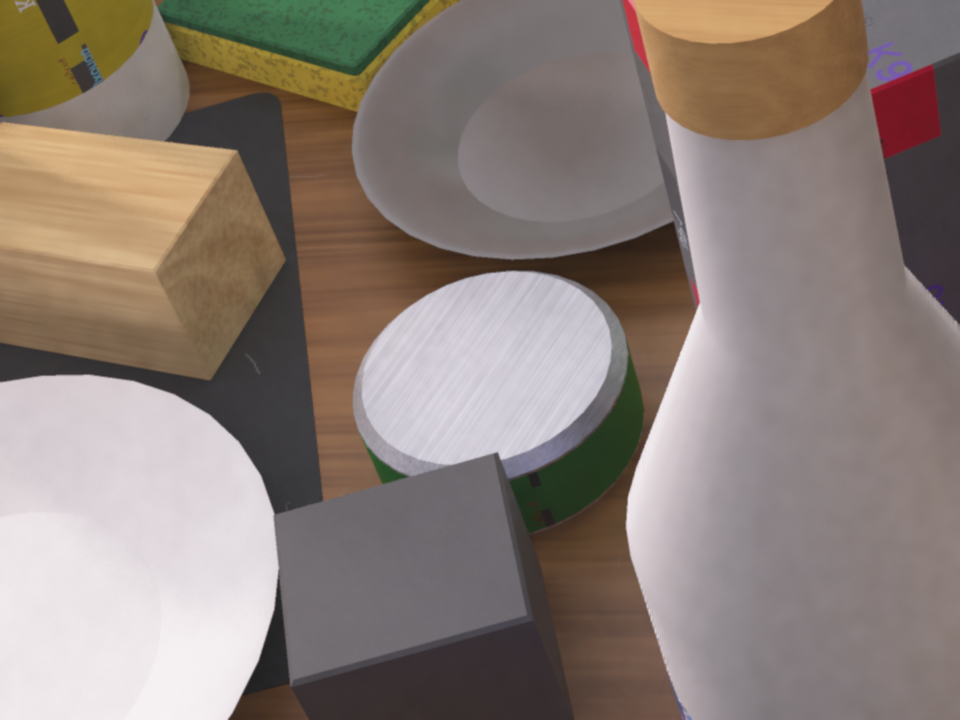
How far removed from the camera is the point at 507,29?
75.1 centimetres

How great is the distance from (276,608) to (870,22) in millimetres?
274

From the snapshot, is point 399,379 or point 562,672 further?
point 399,379

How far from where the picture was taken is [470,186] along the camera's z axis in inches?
27.97

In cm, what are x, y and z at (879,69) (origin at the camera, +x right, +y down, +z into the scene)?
(8.2, -5.9, 41.6)

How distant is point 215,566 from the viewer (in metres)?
0.61

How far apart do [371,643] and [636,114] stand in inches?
10.39

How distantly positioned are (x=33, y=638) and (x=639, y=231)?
0.23 m

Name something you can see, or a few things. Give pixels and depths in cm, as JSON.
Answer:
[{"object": "can", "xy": [505, 390], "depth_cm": 59.8}, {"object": "block", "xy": [129, 248], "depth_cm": 65.4}]

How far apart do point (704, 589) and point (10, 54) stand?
461 millimetres

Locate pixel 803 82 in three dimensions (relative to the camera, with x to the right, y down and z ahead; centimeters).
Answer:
(4.3, -3.7, 26.8)

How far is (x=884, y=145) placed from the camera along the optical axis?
423mm

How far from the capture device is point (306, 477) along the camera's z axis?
642 millimetres

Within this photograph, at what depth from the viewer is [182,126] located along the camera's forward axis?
780mm

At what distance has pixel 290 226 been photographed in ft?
2.38

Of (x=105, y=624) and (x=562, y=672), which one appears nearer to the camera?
(x=562, y=672)

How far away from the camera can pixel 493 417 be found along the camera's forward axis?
592mm

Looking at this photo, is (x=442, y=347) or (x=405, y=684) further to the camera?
(x=442, y=347)
